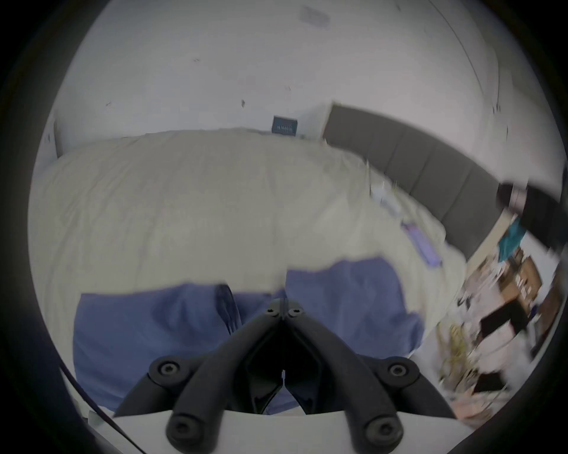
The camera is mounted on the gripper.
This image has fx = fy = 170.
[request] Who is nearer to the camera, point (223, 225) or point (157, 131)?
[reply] Point (223, 225)
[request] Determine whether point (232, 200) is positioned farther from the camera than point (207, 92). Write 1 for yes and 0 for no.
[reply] 0
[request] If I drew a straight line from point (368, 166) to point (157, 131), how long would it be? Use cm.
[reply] About 125.5 cm
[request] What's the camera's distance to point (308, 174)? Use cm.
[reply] About 47.6 cm
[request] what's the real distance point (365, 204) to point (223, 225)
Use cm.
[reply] About 36.9 cm
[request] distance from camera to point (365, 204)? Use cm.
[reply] About 42.8 cm
